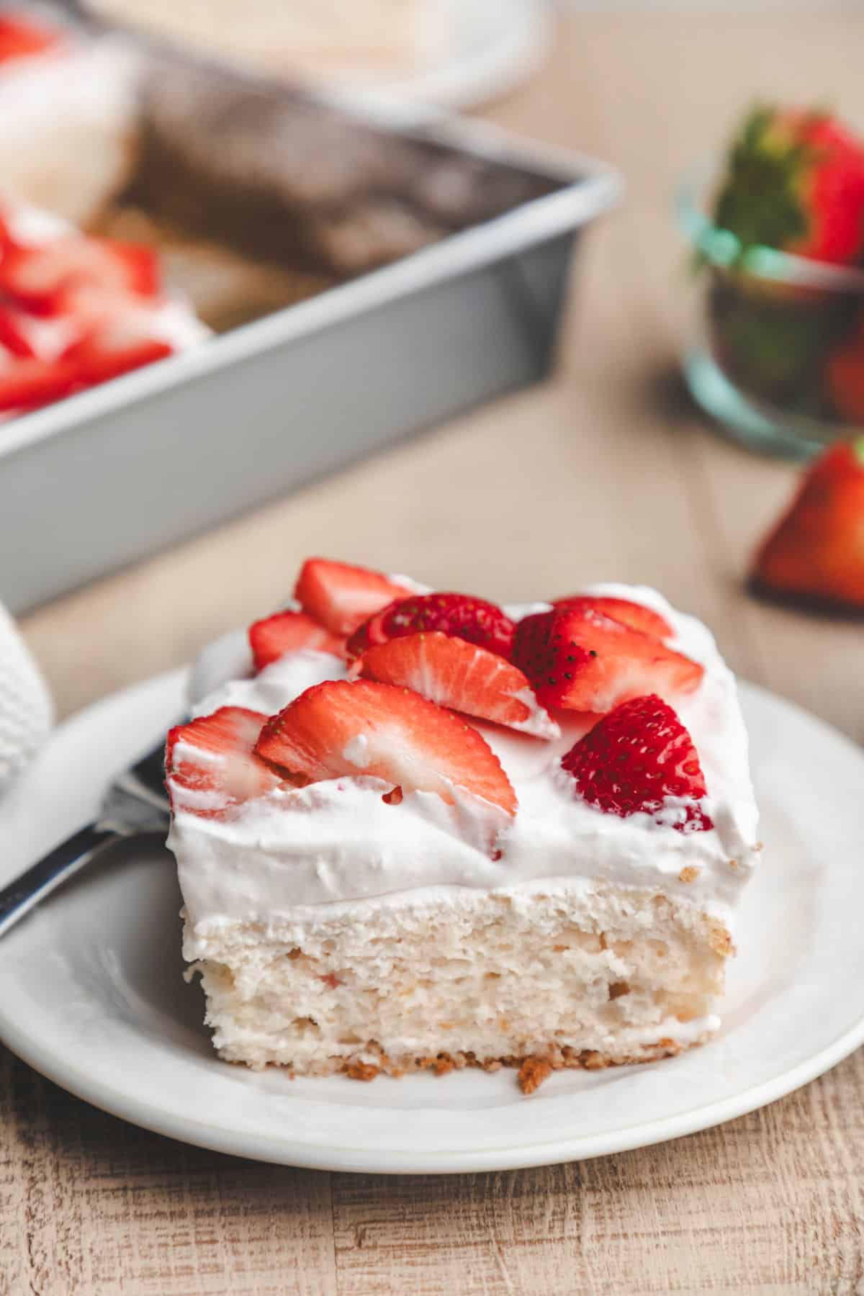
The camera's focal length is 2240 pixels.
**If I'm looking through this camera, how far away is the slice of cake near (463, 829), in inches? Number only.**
11.2

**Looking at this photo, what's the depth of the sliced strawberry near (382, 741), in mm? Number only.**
285

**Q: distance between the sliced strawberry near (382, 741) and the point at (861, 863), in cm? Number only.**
7.8

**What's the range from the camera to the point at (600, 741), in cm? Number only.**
29.1

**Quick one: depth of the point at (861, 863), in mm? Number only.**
318

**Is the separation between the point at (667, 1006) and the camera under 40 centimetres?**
yes

